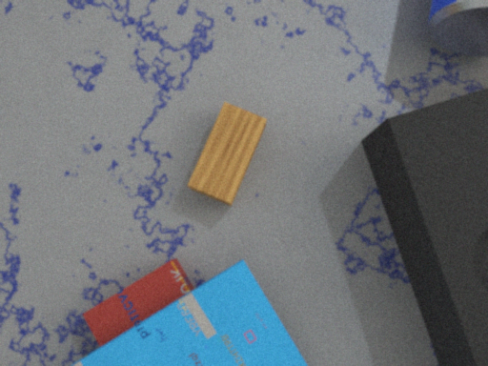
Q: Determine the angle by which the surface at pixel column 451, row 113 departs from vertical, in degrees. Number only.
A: 90
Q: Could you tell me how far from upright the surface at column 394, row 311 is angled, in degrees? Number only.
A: 90
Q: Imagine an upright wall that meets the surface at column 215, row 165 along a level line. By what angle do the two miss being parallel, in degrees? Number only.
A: 90
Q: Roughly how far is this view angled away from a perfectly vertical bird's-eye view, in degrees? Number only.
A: 7
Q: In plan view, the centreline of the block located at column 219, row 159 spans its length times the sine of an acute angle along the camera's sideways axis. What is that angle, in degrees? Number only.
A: 24
